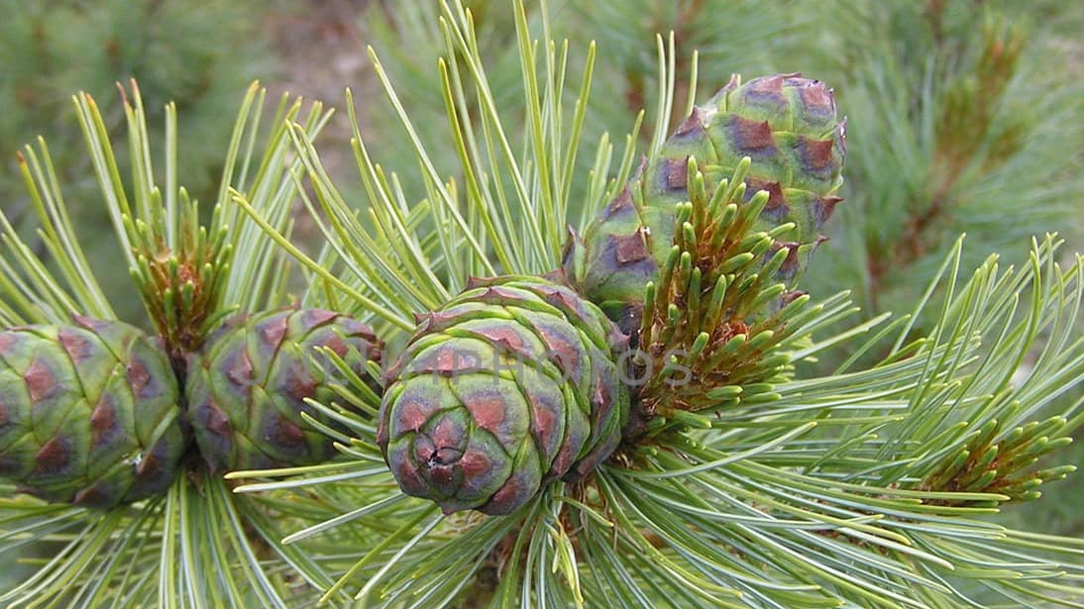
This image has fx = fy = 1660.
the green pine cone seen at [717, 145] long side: 2.0 inches
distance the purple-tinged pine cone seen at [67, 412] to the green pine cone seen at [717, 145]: 4.6 inches
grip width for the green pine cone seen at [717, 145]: 1.2 inches
